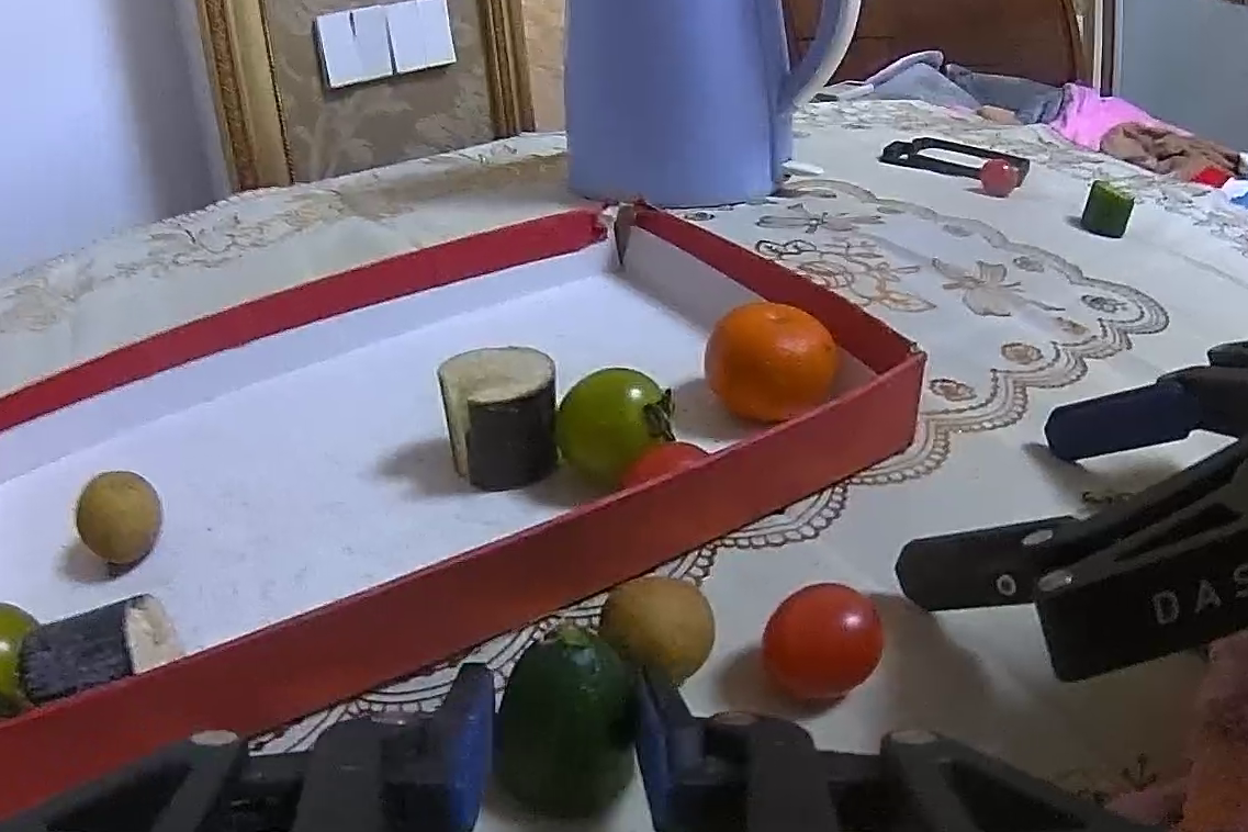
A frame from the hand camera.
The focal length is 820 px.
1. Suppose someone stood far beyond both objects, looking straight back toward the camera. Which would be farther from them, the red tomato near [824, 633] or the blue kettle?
the red tomato
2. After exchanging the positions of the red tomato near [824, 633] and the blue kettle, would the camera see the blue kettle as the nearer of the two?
yes
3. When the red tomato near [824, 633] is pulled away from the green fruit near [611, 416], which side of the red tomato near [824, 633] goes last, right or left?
left
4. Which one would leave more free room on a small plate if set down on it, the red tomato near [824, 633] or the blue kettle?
the red tomato
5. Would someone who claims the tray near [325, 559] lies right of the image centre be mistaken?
yes
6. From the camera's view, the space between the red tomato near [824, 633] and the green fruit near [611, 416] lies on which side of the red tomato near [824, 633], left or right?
left
